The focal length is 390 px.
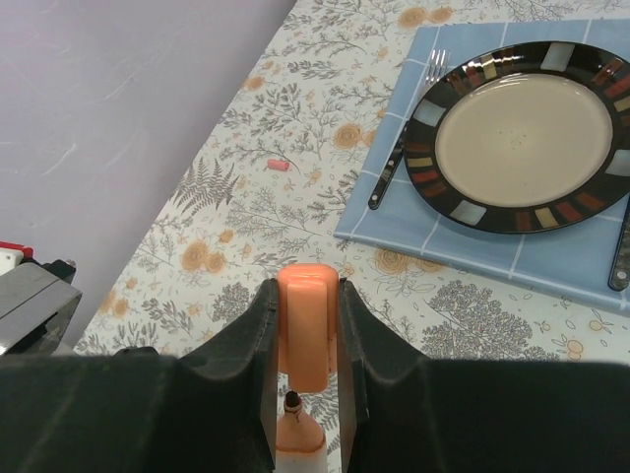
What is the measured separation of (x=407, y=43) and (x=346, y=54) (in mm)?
91

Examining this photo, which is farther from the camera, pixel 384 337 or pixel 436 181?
pixel 436 181

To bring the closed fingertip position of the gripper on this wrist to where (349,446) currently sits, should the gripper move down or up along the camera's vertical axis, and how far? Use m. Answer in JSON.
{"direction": "down", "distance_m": 0.034}

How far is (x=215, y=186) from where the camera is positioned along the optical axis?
0.576m

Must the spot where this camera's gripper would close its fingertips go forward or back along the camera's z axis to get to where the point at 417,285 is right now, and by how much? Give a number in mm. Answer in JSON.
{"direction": "forward", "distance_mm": 242}

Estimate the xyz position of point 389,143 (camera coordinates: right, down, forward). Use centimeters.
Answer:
(8.8, -11.6, 46.2)

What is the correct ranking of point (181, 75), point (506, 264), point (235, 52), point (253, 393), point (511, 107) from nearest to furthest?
point (253, 393) → point (506, 264) → point (511, 107) → point (181, 75) → point (235, 52)

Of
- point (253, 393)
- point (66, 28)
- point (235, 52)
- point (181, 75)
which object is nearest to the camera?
point (253, 393)

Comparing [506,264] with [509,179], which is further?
[509,179]

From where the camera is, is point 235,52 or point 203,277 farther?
point 235,52

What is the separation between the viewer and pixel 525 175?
0.375 metres

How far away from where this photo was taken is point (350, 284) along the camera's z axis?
5.45 inches

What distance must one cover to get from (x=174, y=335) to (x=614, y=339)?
0.466 m

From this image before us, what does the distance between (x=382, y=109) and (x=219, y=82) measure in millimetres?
309

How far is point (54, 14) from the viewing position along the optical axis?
45.2 cm

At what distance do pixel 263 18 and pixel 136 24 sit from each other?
0.237m

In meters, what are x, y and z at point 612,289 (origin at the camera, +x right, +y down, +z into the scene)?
(0.244, 0.040, 0.313)

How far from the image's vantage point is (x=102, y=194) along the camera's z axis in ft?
1.857

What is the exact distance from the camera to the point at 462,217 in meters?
0.370

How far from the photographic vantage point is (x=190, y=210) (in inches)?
22.75

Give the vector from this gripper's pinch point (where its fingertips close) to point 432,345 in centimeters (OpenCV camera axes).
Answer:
(11.2, 7.9, 21.3)

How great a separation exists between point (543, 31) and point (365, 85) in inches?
8.34

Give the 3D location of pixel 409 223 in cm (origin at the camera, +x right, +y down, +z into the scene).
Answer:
(10.1, -1.9, 41.5)

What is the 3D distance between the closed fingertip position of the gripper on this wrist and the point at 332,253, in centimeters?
29.8

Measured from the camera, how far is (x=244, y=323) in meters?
0.100

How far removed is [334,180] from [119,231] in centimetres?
35.8

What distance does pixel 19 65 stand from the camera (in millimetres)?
442
